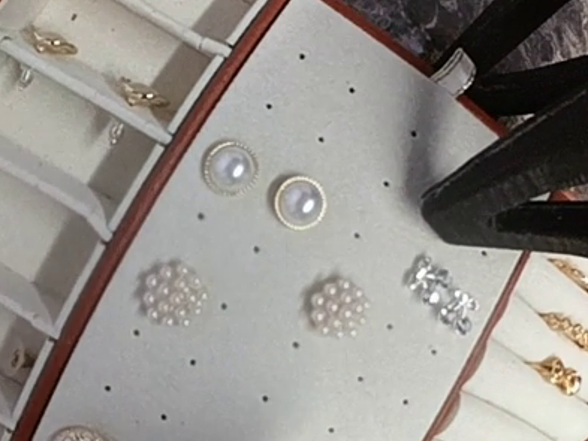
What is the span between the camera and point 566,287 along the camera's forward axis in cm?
13.5

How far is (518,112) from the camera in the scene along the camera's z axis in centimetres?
13.6

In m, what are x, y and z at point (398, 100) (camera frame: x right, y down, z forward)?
(0.025, -0.029, 0.121)

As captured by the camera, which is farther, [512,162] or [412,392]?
[412,392]

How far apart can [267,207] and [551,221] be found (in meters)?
0.063

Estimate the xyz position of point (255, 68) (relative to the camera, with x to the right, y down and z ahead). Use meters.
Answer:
(-0.009, -0.034, 0.113)

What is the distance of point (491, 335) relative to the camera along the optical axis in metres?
0.128

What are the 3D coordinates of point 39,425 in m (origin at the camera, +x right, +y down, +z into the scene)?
(-0.058, 0.044, 0.099)

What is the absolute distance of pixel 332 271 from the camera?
0.116 m

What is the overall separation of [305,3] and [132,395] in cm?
9.8

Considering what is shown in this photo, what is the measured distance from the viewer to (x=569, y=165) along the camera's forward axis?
0.267 ft

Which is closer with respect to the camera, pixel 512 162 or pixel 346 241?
pixel 512 162

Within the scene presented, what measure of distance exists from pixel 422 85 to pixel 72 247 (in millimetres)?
94

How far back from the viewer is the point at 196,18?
12.7 centimetres

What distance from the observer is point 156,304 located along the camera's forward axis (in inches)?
4.20

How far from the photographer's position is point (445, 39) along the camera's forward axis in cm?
15.2

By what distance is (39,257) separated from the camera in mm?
115

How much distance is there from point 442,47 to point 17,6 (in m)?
0.121

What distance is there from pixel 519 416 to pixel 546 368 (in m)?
0.016

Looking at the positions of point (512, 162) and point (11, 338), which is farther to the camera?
point (11, 338)

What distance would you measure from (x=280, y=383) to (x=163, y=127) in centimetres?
6.3
